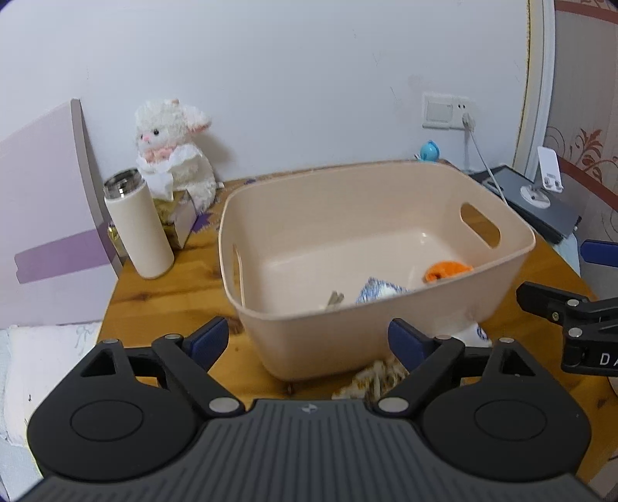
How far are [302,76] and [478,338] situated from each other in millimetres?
553

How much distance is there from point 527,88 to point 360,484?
99.9 cm

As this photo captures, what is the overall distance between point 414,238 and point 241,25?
0.507 m

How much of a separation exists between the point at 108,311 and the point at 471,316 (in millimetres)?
456

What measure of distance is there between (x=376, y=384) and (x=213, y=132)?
556 millimetres

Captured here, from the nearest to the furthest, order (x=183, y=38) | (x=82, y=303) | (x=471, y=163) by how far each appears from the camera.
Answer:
(x=183, y=38)
(x=82, y=303)
(x=471, y=163)

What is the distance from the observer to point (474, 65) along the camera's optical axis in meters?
0.536

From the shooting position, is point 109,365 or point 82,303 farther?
point 82,303

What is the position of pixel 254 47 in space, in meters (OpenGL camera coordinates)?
(-0.108, 0.400, -0.456)

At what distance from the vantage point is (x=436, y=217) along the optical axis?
38.7 cm

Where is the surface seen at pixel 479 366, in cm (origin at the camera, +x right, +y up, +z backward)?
(5.9, -4.0, -8.2)

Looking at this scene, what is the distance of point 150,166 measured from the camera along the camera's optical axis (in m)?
0.438

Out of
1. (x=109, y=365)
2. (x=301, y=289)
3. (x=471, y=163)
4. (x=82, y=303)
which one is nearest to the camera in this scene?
(x=109, y=365)

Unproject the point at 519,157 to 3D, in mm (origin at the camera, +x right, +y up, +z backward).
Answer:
(689, 306, -723)

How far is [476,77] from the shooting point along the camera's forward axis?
0.558m

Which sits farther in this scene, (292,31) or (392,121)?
(392,121)

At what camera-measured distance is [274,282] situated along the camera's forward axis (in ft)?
1.192

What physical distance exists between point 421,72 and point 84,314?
1.056 metres

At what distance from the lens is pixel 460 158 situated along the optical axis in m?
0.704

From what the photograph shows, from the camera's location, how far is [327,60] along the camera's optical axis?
50.0 centimetres

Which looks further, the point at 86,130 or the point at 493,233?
the point at 86,130

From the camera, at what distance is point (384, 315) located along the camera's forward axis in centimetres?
19.4

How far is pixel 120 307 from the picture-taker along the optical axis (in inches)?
13.29
